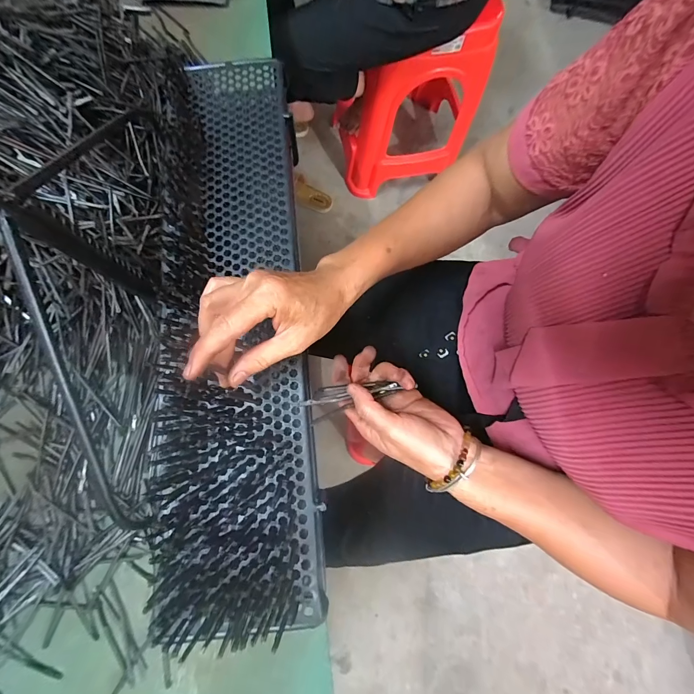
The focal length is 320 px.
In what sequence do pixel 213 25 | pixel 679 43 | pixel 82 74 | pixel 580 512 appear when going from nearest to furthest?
1. pixel 679 43
2. pixel 580 512
3. pixel 82 74
4. pixel 213 25

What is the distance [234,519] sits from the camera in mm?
284

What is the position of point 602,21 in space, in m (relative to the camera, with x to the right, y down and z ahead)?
(1.149, -1.480, 1.469)

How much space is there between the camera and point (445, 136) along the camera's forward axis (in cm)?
121.5

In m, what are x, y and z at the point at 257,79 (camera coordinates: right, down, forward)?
(-0.111, -0.331, 0.381)

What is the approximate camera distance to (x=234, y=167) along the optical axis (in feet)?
1.165

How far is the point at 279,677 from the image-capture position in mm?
339

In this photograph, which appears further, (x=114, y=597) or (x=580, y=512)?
(x=114, y=597)

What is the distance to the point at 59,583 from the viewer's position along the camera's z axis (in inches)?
13.01

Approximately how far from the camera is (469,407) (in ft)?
1.356

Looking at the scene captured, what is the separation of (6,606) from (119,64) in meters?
0.664

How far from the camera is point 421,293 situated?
473 mm

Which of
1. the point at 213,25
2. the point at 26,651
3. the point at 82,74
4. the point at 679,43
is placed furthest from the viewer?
the point at 213,25

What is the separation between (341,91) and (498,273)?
0.690m

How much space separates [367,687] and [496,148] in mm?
1199

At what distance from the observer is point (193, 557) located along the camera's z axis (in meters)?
0.265

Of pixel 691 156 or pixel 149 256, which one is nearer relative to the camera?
pixel 691 156

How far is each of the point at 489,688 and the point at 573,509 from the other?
1009 mm

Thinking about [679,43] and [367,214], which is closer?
[679,43]

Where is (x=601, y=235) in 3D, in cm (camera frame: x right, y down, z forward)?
(16.6, -7.4, 21.9)

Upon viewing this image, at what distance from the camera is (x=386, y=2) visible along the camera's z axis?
0.588 meters

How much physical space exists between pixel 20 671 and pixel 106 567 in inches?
4.55

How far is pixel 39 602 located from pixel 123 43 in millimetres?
698
